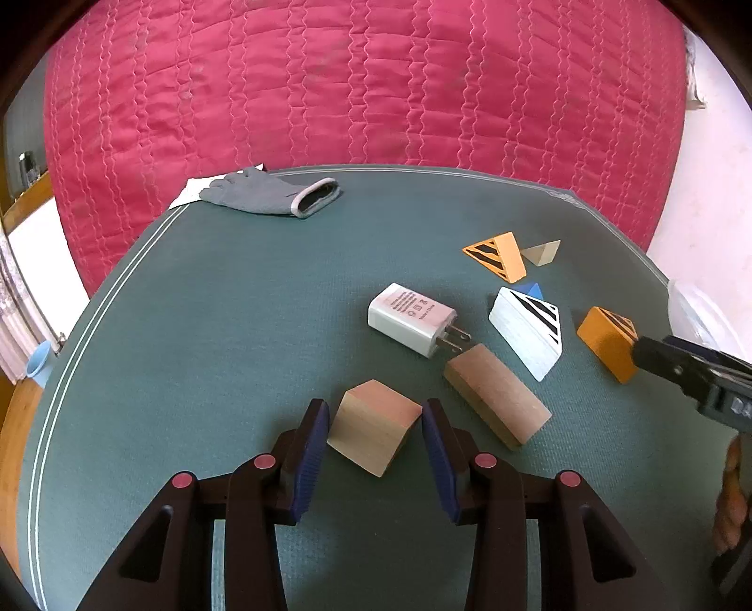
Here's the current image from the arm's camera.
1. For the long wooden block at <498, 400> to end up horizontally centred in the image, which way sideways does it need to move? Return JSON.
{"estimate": "left"}
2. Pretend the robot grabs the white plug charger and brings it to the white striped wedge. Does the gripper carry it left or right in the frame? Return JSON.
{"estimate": "right"}
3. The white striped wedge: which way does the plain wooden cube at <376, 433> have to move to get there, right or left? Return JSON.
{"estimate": "right"}
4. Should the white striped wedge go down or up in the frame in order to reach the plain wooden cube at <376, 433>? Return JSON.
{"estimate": "down"}
